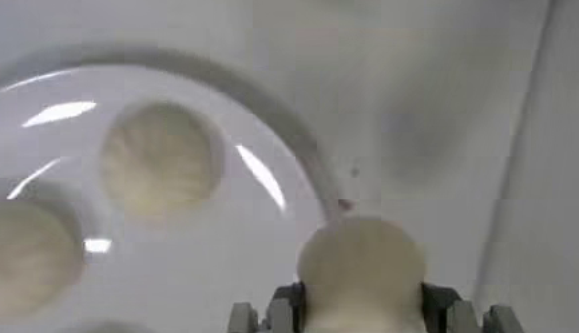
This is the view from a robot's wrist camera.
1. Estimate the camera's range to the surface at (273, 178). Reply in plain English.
The distance from the camera to the surface at (273, 178) is 15 in.
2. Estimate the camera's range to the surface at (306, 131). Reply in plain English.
The distance from the camera to the surface at (306, 131) is 16 in.
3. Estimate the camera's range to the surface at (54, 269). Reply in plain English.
The distance from the camera to the surface at (54, 269) is 14 in.
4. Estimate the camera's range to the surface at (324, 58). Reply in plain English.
The distance from the camera to the surface at (324, 58) is 16 in.
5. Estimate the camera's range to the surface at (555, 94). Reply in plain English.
The distance from the camera to the surface at (555, 94) is 16 in.
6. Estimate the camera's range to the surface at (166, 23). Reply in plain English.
The distance from the camera to the surface at (166, 23) is 15 in.
